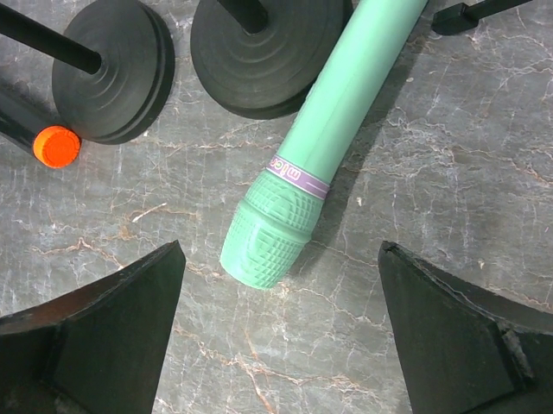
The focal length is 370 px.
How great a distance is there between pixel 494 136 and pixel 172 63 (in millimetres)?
218

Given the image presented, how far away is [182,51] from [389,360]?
249mm

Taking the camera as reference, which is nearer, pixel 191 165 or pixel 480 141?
pixel 480 141

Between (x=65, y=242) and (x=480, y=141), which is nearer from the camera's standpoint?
(x=480, y=141)

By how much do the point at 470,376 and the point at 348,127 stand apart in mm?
142

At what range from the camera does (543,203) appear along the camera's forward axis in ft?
0.602

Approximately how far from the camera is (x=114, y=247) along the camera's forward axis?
0.954 ft

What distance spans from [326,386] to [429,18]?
8.76 inches

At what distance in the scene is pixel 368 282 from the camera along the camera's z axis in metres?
0.216

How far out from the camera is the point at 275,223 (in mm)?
193

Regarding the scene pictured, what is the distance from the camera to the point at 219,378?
251 millimetres

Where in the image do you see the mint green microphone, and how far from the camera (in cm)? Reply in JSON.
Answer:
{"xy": [334, 111], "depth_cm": 19.3}

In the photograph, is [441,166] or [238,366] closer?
[441,166]

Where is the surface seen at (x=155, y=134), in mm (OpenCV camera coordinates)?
(-90, -54, 280)

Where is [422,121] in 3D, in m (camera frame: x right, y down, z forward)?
(0.082, -0.048, 0.207)

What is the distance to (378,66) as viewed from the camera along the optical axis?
19.3cm

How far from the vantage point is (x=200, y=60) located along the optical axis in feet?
0.821

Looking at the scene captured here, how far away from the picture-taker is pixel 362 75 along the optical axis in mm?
192
